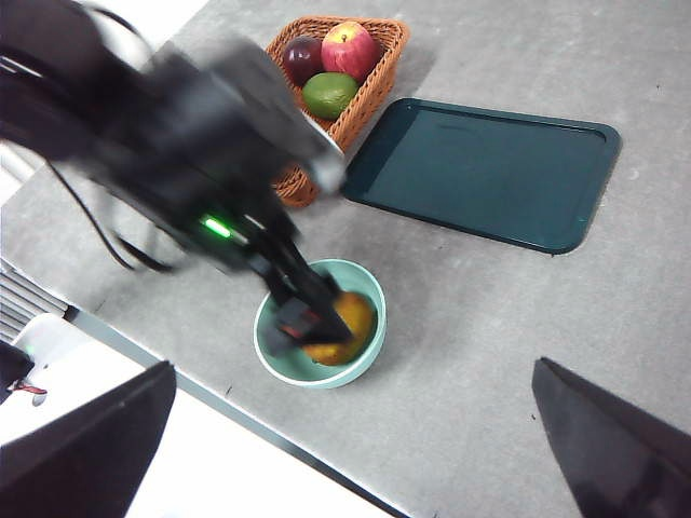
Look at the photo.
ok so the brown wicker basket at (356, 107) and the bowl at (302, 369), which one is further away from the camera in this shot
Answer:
The brown wicker basket
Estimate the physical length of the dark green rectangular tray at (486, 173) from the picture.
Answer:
~27.0 cm
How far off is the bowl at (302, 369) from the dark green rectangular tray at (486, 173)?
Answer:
~27.8 cm
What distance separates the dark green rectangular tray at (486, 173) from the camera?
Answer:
~51.6 cm
